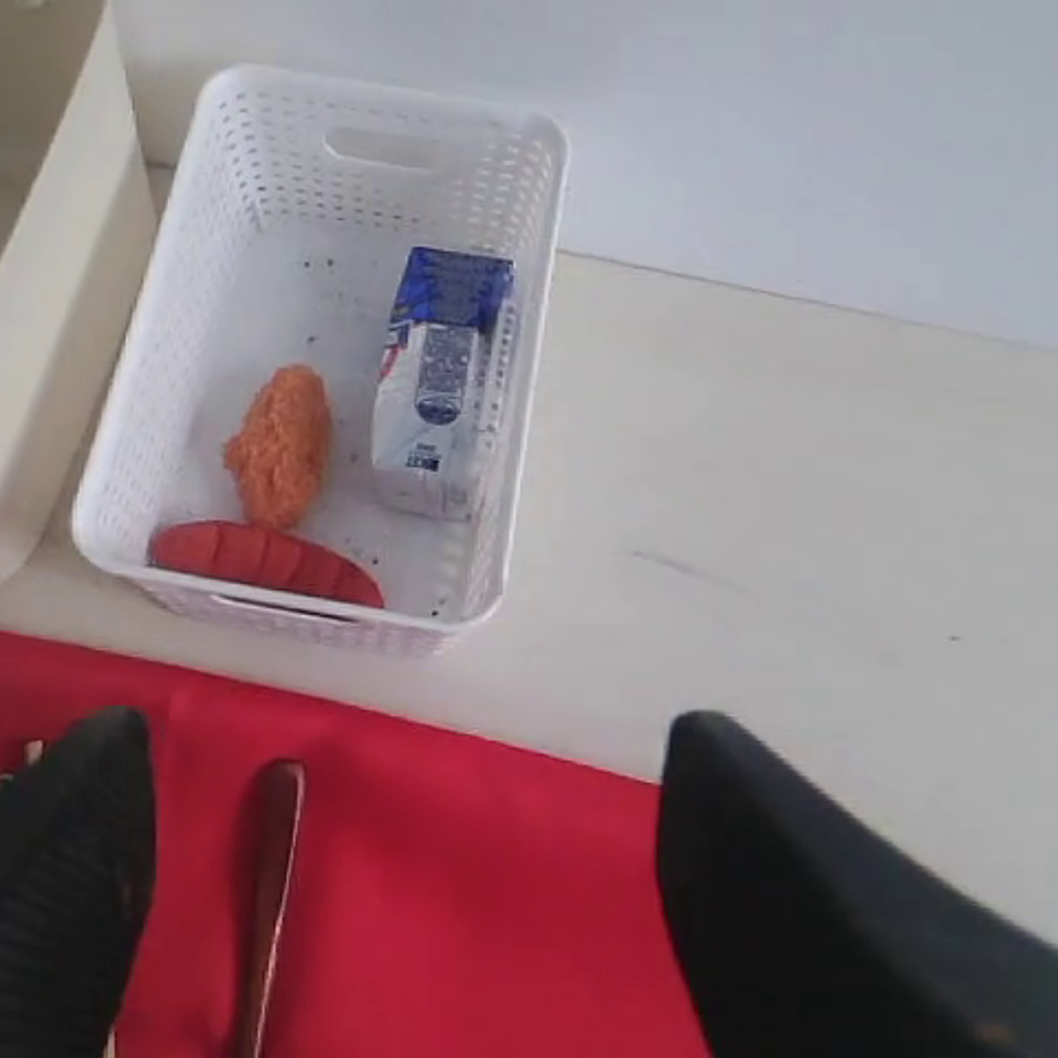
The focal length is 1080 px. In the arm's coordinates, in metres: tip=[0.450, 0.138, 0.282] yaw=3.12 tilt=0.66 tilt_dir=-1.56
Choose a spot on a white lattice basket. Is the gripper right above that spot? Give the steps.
White lattice basket: at (311, 181)
Where the gripper would land: (405, 819)
Gap right in the picture ~ -0.045 m
Gap up in the picture ~ 0.268 m
Picture right, in the arm's axes = (cos(yaw), sin(yaw)) = (cos(3.12), sin(3.12)) = (-1.000, 0.022)
Picture up, in the arm's axes = (-sin(yaw), cos(yaw)) = (-0.022, -1.000)
Move = gap right * picture right + gap up * picture up = -0.045 * (-1.000, 0.022) + 0.268 * (-0.022, -1.000) = (0.039, -0.269) m
Goal = tip + move = (0.450, 0.138) + (0.039, -0.269) = (0.489, -0.131) m
Length of the move = sqrt(0.039**2 + (-0.269)**2) = 0.272 m
Lined up (within 0.02 m)? 0.272 >= 0.02, so no
